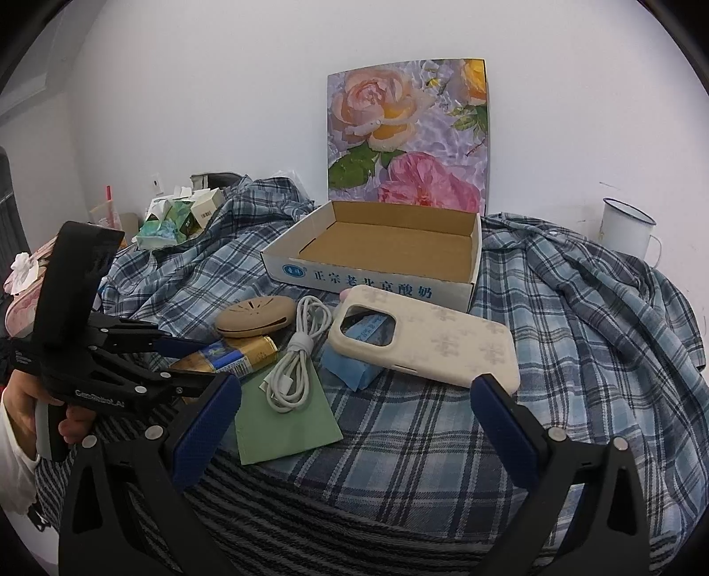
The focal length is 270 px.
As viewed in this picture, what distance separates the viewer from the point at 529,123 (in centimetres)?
31.9

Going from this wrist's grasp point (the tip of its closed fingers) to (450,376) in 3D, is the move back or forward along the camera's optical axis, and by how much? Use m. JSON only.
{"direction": "forward", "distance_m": 0.038}

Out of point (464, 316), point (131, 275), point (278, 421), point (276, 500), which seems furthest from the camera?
point (131, 275)

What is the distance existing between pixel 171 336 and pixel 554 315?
1.179 feet

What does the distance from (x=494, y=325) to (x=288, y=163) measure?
55.0 cm

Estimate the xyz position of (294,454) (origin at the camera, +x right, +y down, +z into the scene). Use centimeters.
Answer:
(-3.8, 10.0, 14.9)

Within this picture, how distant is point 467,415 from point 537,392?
2.37 inches

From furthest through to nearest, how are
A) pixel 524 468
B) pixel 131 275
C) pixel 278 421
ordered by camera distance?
1. pixel 131 275
2. pixel 278 421
3. pixel 524 468

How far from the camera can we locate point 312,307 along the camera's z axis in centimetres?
24.5

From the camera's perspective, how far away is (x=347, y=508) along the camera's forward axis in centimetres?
11.8

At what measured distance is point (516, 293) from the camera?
0.25 m

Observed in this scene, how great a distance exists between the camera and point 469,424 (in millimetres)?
153

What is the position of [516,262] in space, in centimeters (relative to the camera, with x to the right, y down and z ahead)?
(20.3, -4.2, 29.8)

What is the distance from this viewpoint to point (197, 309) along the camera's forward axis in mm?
304

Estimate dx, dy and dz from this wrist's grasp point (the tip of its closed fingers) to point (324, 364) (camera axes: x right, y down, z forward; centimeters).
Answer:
(-2.3, 1.4, 6.7)

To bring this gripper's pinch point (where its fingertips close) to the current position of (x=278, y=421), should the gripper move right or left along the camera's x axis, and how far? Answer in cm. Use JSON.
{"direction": "left", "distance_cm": 5.3}

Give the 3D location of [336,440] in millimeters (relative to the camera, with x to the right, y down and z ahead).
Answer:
(-12, 92, 156)

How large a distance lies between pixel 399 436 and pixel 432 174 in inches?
15.13

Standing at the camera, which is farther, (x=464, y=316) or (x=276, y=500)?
(x=464, y=316)

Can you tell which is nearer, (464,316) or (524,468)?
(524,468)

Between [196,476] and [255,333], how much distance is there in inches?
6.20

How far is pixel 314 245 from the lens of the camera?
1.271ft

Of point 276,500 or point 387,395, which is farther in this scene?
point 387,395

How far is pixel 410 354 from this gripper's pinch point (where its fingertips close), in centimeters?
5.7

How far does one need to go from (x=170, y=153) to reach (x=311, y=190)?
2.030ft

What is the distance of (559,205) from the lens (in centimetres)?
37.1

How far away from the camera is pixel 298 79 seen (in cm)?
43.1
